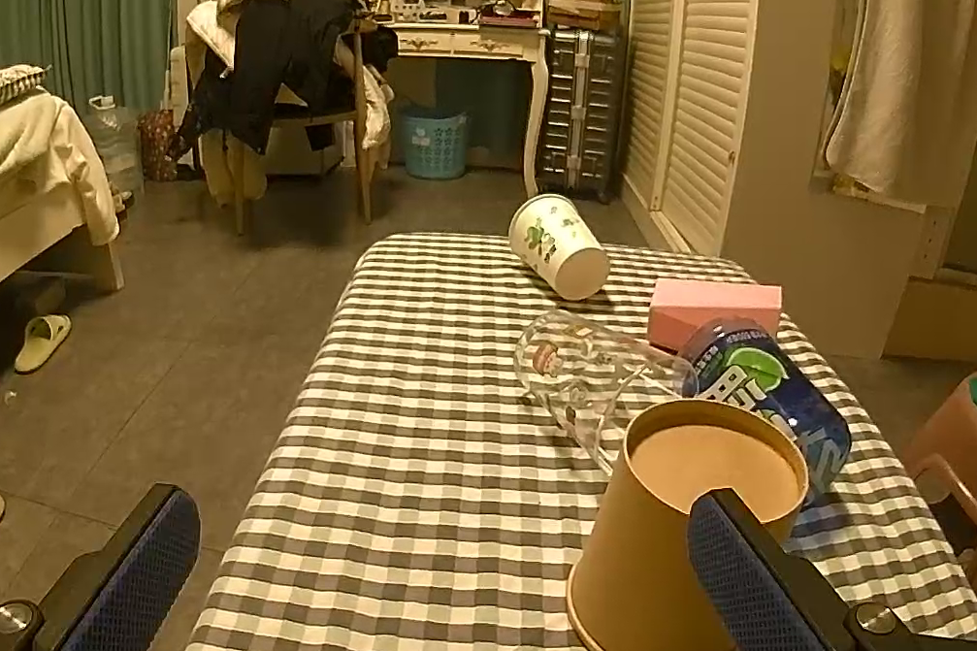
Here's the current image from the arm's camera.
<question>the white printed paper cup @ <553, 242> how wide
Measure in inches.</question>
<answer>around 2.3 inches</answer>
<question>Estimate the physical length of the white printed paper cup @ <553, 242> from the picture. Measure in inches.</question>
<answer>around 4.0 inches</answer>
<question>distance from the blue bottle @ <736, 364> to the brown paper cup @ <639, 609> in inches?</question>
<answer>around 6.2 inches</answer>
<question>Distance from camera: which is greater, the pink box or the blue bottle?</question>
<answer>the pink box</answer>
